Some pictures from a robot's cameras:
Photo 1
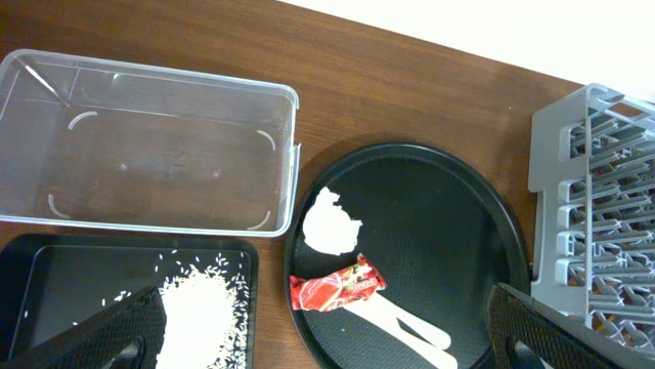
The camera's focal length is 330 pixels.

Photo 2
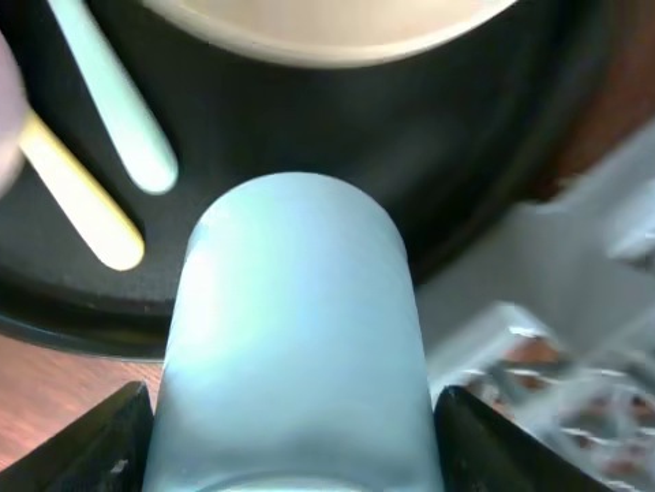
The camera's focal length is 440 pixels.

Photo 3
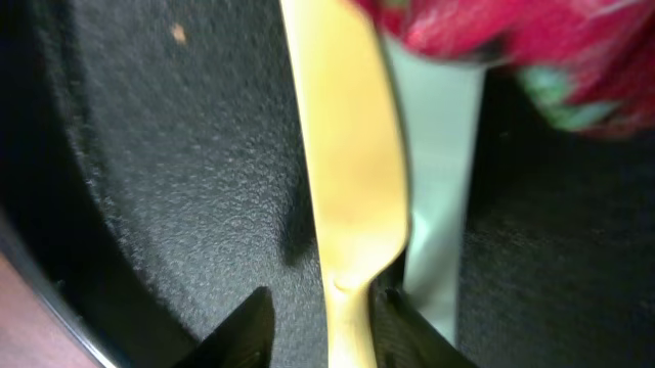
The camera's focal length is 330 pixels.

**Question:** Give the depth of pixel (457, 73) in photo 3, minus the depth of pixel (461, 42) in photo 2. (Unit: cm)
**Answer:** -14 centimetres

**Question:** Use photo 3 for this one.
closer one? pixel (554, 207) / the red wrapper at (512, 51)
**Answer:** the red wrapper at (512, 51)

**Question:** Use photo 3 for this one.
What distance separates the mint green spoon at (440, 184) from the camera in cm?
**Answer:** 8 centimetres

